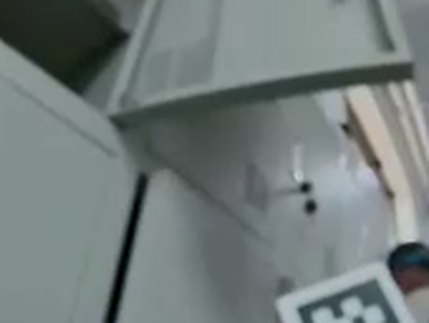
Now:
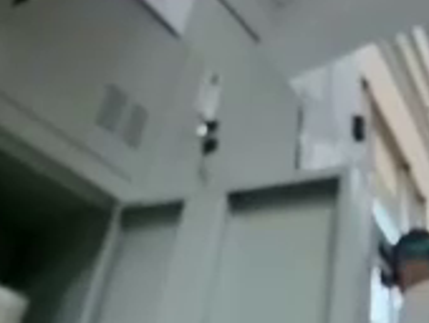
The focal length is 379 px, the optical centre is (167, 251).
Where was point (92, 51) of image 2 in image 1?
[234, 129]
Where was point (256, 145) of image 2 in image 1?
[323, 192]
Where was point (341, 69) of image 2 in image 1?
hidden
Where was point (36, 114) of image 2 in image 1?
[214, 197]
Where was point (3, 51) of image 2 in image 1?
[186, 138]
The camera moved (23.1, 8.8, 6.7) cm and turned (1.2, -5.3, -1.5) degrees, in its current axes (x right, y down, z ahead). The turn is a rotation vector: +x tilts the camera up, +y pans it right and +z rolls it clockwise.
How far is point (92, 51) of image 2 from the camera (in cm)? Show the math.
Match in image 1: (234, 129)
Lens distortion: too large to triangulate
Depth by eye ≈ 42.3 cm
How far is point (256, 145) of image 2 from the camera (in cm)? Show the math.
Match in image 1: (323, 192)
Lens distortion: too large to triangulate
Depth by eye ≈ 63.4 cm
